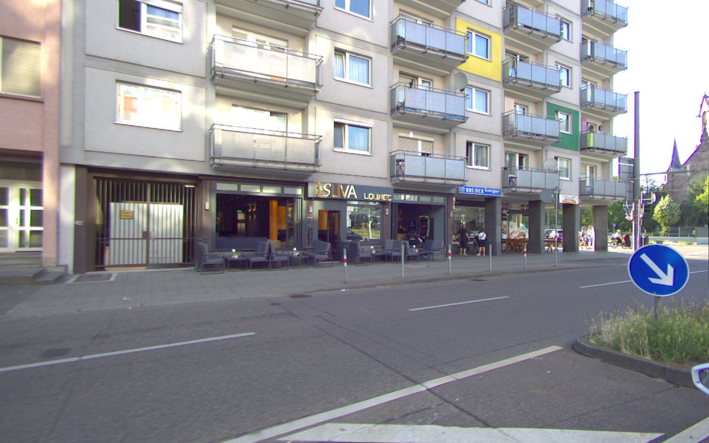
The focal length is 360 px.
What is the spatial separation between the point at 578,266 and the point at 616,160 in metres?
17.4

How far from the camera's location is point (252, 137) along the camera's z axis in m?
12.5

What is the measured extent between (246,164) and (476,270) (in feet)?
28.6

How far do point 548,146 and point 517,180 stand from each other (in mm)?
4601

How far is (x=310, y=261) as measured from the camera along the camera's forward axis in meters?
14.3

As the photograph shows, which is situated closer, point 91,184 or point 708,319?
point 708,319

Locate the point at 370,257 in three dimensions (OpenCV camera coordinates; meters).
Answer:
(0.57, 1.42, 15.87)

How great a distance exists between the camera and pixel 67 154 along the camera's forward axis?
418 inches

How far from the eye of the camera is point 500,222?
24255 millimetres

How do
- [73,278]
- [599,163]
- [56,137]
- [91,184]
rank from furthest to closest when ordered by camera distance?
[599,163], [91,184], [56,137], [73,278]

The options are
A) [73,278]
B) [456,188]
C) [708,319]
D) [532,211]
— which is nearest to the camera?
[708,319]

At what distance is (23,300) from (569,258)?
20.6 m

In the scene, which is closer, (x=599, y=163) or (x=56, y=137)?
(x=56, y=137)

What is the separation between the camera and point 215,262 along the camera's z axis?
12.9m

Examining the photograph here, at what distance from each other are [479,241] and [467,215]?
16.2ft

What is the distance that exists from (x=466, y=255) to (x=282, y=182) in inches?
381

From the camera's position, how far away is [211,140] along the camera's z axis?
41.5ft

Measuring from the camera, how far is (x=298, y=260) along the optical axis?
47.4 feet

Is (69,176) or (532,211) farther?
(532,211)

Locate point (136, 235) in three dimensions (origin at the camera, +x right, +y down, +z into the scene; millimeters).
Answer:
(-7376, 367, 12171)

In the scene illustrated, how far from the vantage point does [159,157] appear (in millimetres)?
11778

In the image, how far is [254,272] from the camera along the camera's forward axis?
38.0 feet

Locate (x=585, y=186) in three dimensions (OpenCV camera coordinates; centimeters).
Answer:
(1575, -246, 2503)
